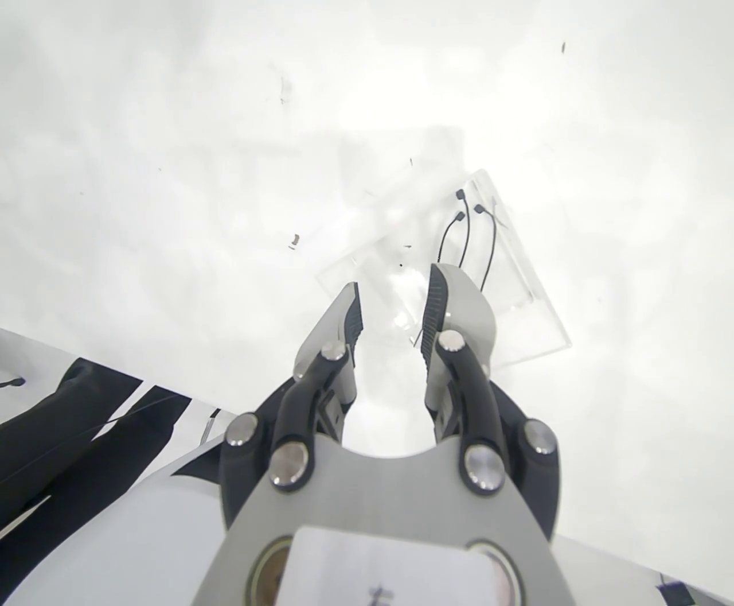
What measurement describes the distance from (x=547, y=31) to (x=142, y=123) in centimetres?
22.5

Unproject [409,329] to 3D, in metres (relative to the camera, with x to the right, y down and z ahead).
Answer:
(0.014, 0.032, 0.179)

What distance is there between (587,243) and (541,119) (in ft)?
0.224

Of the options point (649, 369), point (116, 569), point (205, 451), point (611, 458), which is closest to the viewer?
point (649, 369)

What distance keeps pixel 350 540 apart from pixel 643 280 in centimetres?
17.9

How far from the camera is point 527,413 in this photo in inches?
7.42

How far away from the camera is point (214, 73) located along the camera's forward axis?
0.457 ft

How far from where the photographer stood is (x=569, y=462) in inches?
7.84

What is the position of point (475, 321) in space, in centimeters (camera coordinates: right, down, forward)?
(3.2, 1.4, 9.3)

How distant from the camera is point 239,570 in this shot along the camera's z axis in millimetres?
46

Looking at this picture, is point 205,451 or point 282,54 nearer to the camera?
point 282,54

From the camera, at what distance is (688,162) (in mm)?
116

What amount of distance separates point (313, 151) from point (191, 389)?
0.866 ft

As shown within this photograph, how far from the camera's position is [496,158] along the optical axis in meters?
0.130

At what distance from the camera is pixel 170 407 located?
827mm

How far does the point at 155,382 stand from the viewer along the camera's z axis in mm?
264

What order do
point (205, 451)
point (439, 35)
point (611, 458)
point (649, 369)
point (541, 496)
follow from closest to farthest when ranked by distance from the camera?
point (541, 496) → point (439, 35) → point (649, 369) → point (611, 458) → point (205, 451)

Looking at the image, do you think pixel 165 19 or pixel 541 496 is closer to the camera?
pixel 541 496

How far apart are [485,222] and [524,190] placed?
0.024 m

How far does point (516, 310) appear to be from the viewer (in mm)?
160

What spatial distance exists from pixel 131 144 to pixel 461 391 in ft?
0.787

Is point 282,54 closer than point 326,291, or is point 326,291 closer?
point 282,54

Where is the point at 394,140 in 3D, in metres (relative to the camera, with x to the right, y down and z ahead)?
(0.003, -0.076, 0.136)
